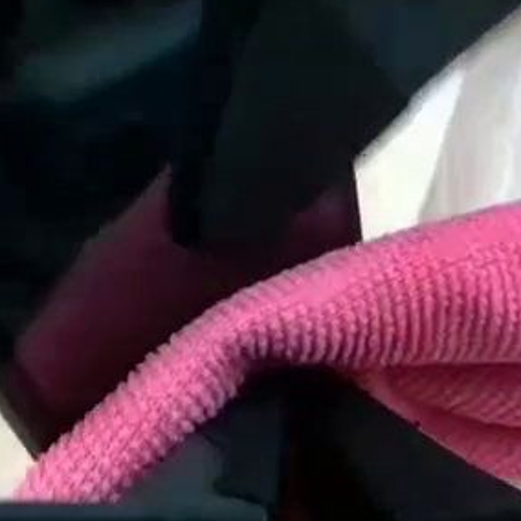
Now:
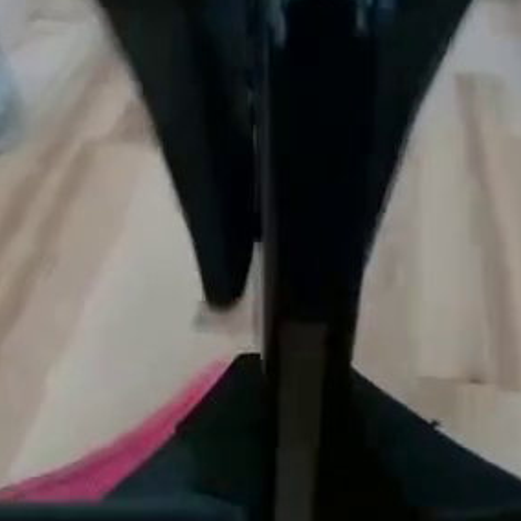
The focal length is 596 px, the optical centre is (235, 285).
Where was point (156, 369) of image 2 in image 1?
hidden
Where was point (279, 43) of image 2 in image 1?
moved
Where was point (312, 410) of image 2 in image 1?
on the gripper
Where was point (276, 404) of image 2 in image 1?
on the gripper
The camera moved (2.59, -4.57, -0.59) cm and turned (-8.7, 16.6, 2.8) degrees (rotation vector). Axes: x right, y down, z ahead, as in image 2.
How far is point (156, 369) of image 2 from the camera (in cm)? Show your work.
Match in image 1: hidden, so can't triangulate
Estimated depth ≈ 22.2 cm
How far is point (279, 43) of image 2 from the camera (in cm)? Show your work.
Match in image 1: it moved, so can't triangulate
Estimated depth ≈ 6.3 cm
